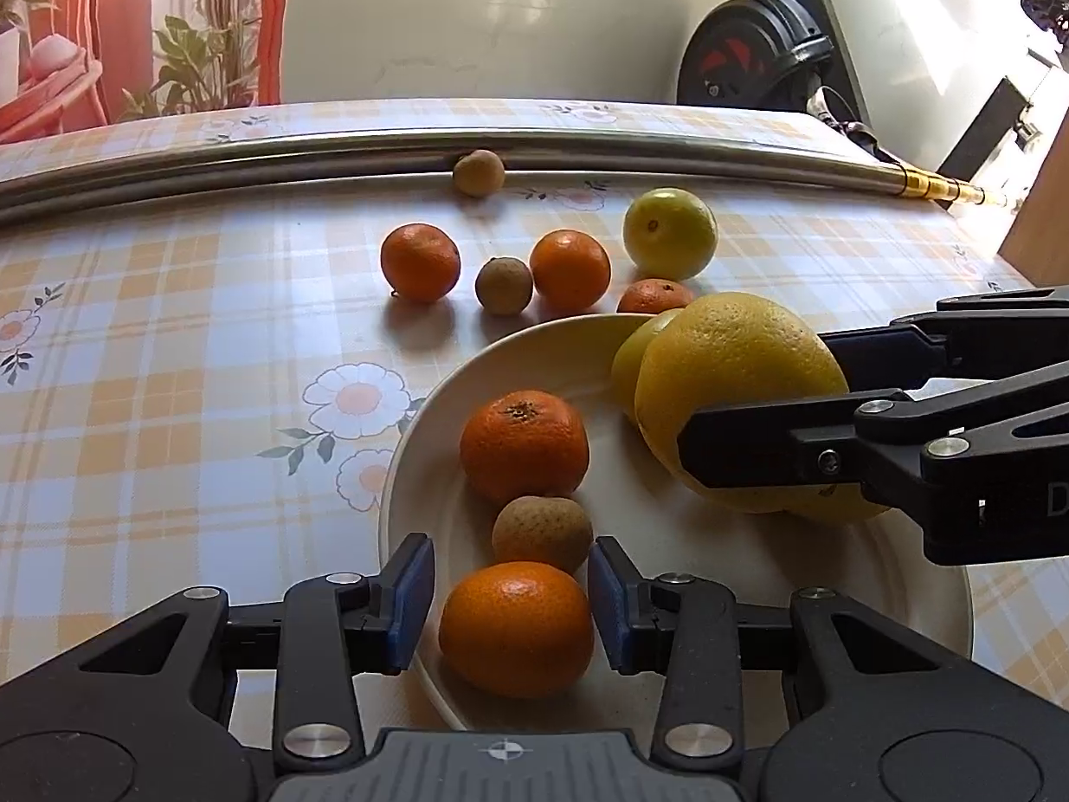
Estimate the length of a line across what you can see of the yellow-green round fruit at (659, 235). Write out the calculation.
Actual size ≈ 4.8 cm
Opposite edges: (622, 235), (718, 235)
Size in the image = 718 − 622 = 96 px
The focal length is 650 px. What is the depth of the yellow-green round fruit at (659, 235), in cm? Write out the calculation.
Depth = focal length × actual size / size in the image = 650 × 4.8 / 96 = 32.5 cm
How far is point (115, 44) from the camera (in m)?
0.654
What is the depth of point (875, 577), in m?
0.196
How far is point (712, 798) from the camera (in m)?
0.050
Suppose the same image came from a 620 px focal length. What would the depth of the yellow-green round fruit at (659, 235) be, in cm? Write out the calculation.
Depth = focal length × actual size / size in the image = 620 × 4.8 / 96 = 31.0 cm
